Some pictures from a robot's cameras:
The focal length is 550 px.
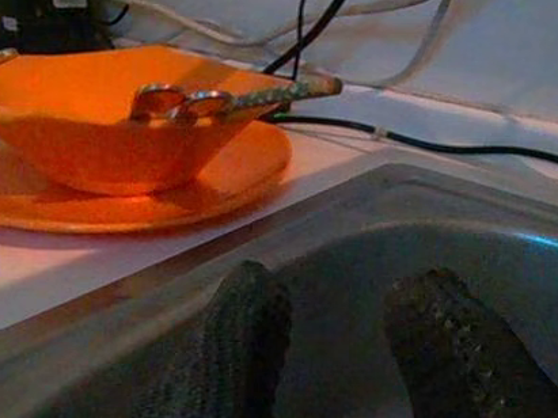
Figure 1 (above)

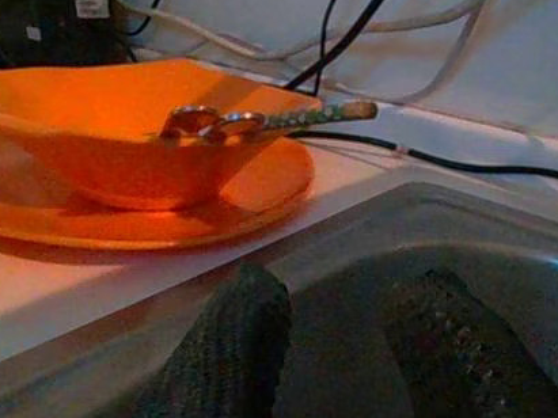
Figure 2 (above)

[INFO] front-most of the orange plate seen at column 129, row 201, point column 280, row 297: point column 280, row 297
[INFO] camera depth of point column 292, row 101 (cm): 34.8
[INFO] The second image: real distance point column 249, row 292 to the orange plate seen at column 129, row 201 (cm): 22.4
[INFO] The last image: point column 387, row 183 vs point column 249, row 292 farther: point column 387, row 183
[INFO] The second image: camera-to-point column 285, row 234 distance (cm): 30.4
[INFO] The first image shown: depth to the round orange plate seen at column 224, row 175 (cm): 33.5
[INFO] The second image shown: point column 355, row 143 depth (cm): 45.8
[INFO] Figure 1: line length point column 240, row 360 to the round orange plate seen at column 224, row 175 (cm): 26.8
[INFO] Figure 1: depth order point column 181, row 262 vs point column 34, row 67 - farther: point column 34, row 67
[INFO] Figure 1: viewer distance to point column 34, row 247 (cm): 26.3
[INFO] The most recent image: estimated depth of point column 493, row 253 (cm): 30.7
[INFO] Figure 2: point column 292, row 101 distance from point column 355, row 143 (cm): 12.3
